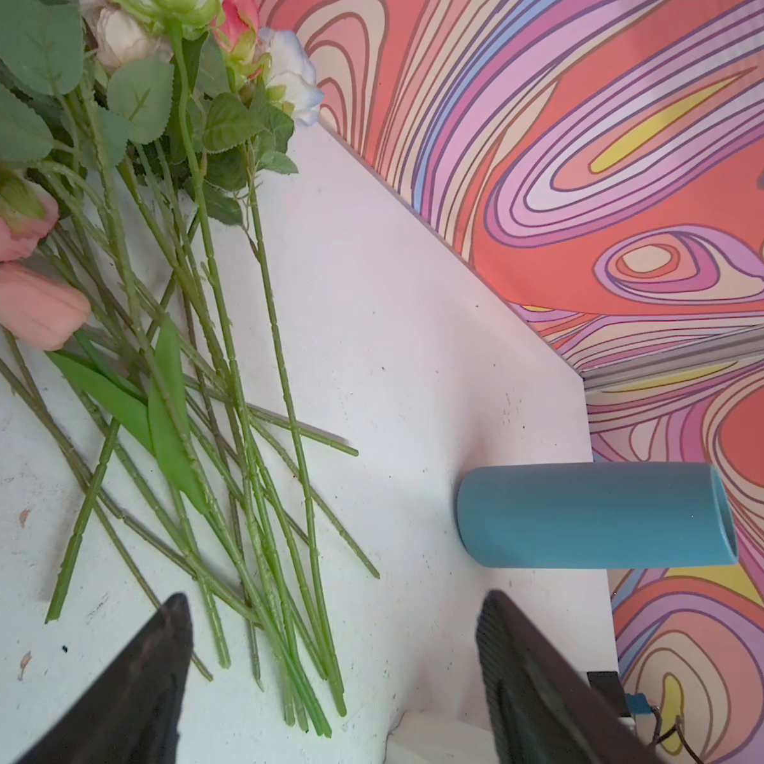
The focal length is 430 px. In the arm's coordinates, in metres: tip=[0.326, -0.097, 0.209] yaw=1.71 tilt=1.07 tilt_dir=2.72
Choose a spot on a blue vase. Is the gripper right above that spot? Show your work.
Blue vase: pixel (594, 515)
Where the gripper would land: (82, 583)
Gap right in the image ≈ 0.350 m
Gap up in the image ≈ 0.040 m
Image right, in the arm's axes = (cos(yaw), sin(yaw)) = (cos(1.71), sin(1.71)) = (-0.139, 0.990)
Image up, in the arm's axes = (-sin(yaw), cos(yaw)) = (-0.990, -0.139)
Move = gap right × image right + gap up × image up = 0.350 × (-0.139, 0.990) + 0.040 × (-0.990, -0.139) = (-0.088, 0.341) m
Target = tip + move = (0.326, -0.097) + (-0.088, 0.341) = (0.238, 0.244) m
Length of the move = √((-0.088)² + 0.341²) = 0.352 m
Lined up (within 0.02 m)? 0.352 ≥ 0.02, so no
